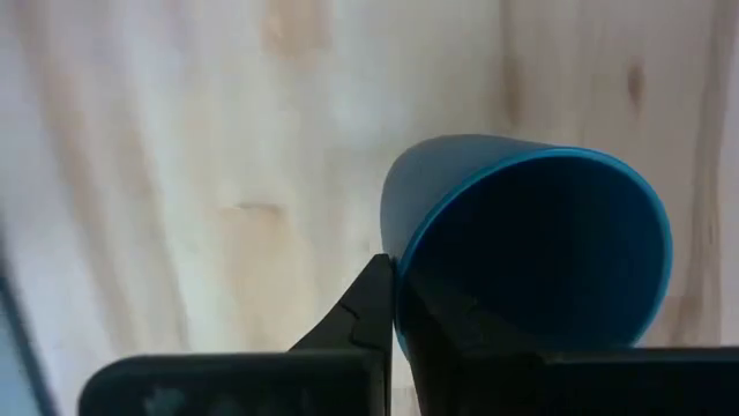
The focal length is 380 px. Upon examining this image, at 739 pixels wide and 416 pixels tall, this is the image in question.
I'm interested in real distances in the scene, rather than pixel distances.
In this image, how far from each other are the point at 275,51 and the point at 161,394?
0.230 metres

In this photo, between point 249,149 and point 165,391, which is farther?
point 249,149

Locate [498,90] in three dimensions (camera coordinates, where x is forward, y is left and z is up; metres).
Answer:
(0.221, -0.077, 0.069)

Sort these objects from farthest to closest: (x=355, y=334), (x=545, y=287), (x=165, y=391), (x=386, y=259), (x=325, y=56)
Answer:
1. (x=325, y=56)
2. (x=545, y=287)
3. (x=386, y=259)
4. (x=355, y=334)
5. (x=165, y=391)

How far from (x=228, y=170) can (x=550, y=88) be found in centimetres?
20.7

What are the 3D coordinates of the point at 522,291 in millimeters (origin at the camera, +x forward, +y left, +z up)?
(147, -61, -33)

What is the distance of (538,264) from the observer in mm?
146

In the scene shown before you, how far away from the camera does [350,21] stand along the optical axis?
22.2 cm

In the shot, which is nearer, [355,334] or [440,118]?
[355,334]

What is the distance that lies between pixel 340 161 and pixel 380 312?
179mm

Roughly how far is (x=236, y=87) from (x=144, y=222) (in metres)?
0.120

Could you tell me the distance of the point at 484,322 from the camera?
6.8 centimetres

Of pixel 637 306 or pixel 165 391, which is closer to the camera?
pixel 165 391

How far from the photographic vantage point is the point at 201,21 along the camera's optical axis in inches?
9.15

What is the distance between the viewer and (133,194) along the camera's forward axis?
0.871 ft

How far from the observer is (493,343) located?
0.061m

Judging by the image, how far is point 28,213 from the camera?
0.280 meters

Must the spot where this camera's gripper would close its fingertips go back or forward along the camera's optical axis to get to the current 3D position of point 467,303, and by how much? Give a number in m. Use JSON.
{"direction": "back", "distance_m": 0.033}

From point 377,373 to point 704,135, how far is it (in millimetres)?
265

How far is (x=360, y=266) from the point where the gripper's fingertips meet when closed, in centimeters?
15.0

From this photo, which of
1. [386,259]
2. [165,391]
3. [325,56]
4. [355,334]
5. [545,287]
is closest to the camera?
[165,391]

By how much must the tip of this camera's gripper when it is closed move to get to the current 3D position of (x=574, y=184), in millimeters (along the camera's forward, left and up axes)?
(17, -59, 26)

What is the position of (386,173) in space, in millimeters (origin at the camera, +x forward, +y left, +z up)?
(240, -12, 21)

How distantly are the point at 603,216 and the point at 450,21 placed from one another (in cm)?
14.8

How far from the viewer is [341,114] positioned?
0.235m

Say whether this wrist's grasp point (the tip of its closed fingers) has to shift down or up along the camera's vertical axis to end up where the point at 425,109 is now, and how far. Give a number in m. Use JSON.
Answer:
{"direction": "up", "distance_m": 0.078}

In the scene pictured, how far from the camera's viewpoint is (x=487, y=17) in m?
0.213
